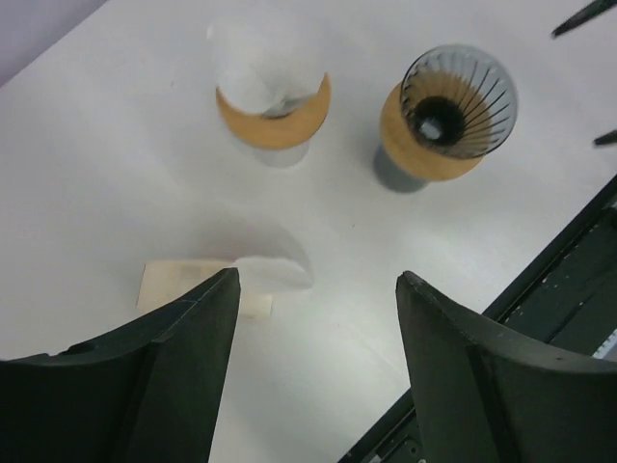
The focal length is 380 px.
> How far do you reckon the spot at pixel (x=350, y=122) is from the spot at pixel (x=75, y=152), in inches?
Approx. 15.4 in.
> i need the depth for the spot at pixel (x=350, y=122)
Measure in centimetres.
Approx. 54.2 cm.
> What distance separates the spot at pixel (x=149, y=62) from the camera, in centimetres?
Approx. 54.4 cm.
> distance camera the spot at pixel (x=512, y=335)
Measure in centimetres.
Approx. 8.5 cm.
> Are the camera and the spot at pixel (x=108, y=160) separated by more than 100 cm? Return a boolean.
False
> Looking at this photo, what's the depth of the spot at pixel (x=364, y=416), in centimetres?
Approx. 49.8 cm.
